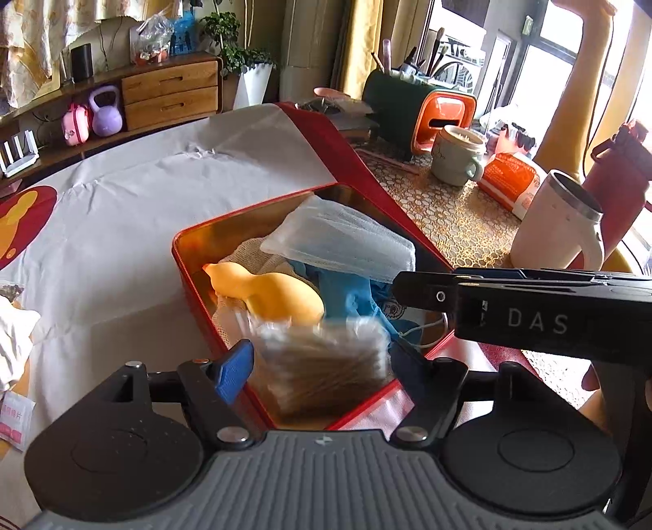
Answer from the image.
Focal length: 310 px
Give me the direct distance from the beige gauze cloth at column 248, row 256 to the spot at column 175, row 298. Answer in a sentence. It's about 7.6 cm.
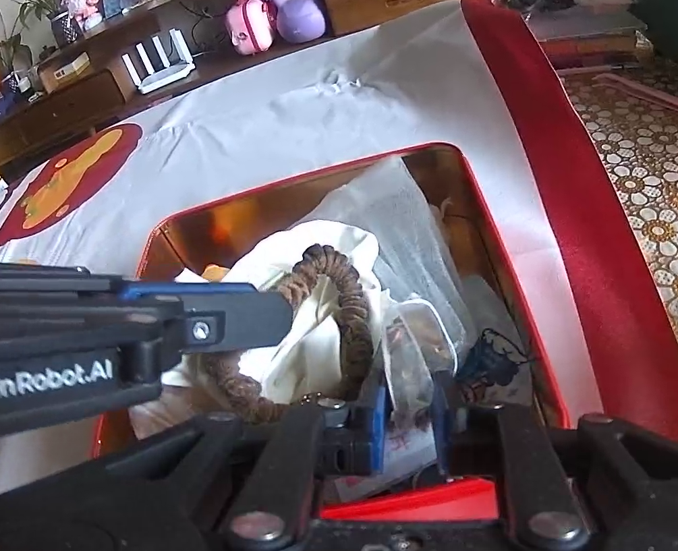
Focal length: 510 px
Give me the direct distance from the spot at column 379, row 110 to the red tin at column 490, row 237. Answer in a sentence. It's about 24.5 cm.
